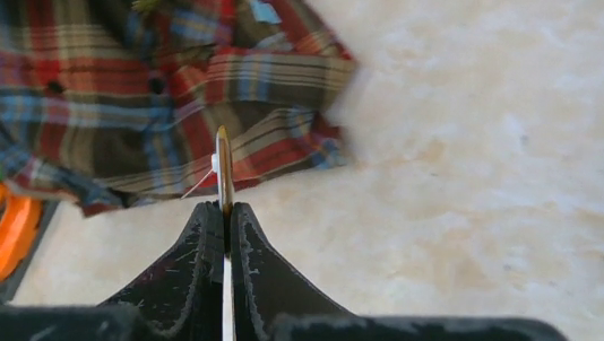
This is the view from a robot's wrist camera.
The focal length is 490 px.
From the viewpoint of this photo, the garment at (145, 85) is 349 millimeters away.
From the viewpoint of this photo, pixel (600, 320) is 306 millimeters away.
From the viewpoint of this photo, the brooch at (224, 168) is 146 millimeters away.
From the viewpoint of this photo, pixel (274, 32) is 384 millimeters away.
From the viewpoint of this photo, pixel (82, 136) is 343 millimeters away.
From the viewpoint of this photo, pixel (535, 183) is 330 millimeters away.
